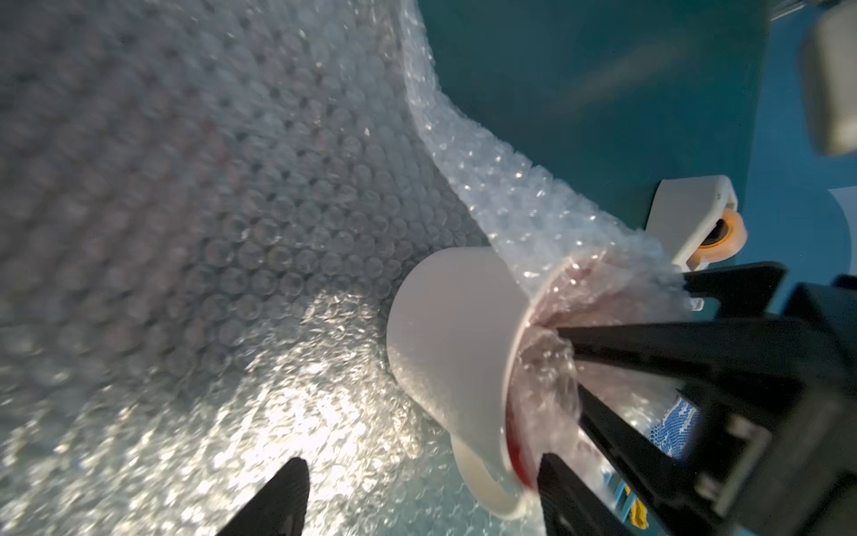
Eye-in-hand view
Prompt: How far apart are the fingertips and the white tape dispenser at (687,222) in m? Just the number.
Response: 0.293

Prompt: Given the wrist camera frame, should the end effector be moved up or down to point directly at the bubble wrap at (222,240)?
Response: up

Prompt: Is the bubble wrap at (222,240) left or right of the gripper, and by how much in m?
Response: left: 0.075

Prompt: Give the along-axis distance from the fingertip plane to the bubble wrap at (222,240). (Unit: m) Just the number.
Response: 0.042

